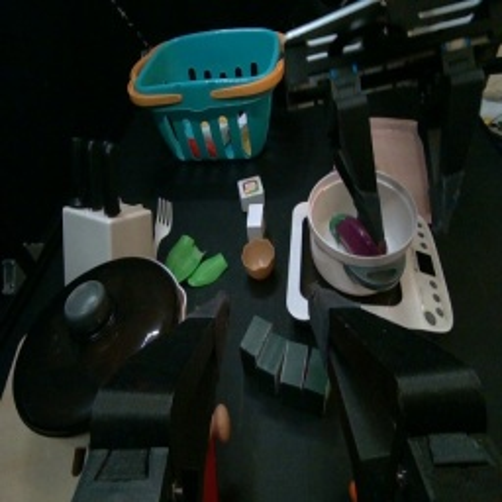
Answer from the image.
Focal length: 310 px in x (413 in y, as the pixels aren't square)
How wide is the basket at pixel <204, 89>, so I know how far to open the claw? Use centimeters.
Close to 22.6 centimeters.

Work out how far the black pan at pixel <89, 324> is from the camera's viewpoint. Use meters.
Its depth is about 0.188 meters.

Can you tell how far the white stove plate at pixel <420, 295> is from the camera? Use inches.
13.0 inches, roughly.

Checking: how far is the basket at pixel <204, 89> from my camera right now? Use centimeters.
It's roughly 46.4 centimeters from the lens.

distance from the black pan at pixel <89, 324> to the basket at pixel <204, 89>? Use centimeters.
It comes to 35.4 centimeters.

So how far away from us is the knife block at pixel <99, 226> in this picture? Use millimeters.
Depth: 303 millimeters.

